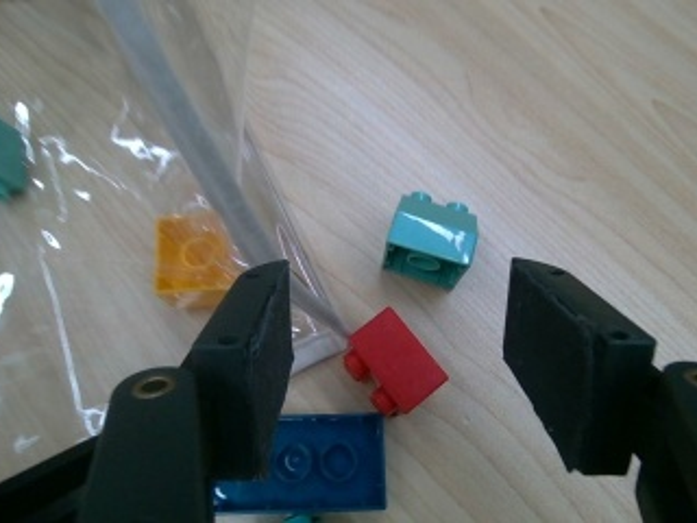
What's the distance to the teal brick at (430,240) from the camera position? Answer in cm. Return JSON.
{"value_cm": 17.1}
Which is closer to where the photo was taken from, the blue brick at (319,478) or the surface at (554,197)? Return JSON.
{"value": "blue brick at (319,478)"}
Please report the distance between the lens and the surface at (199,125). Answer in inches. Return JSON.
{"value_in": 3.2}
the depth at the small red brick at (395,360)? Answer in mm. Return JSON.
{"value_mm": 157}
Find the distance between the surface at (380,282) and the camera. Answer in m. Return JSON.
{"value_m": 0.199}
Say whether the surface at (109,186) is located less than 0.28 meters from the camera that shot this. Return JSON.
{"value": true}
